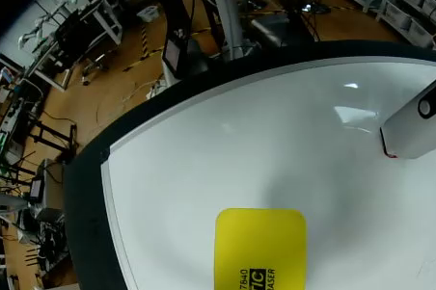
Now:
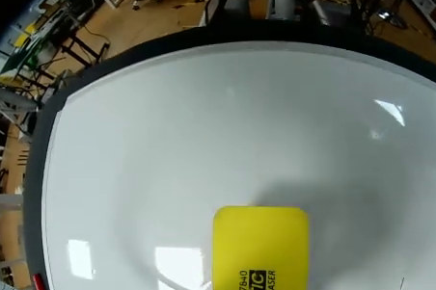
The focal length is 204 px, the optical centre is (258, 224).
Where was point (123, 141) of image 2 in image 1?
[230, 158]
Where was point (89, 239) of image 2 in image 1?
hidden
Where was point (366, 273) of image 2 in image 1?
[429, 188]
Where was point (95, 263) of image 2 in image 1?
hidden
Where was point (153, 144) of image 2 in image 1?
[266, 151]
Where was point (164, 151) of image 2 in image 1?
[280, 154]
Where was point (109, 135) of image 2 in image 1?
[206, 158]
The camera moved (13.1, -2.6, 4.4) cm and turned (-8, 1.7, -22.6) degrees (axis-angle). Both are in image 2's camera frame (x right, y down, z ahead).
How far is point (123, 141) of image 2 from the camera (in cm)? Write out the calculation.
Match in image 1: (230, 158)
Lens distortion: too large to triangulate
Estimated depth ≈ 15.6 cm
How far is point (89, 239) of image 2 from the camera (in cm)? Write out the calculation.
Match in image 1: hidden, so can't triangulate
Estimated depth ≈ 16.3 cm
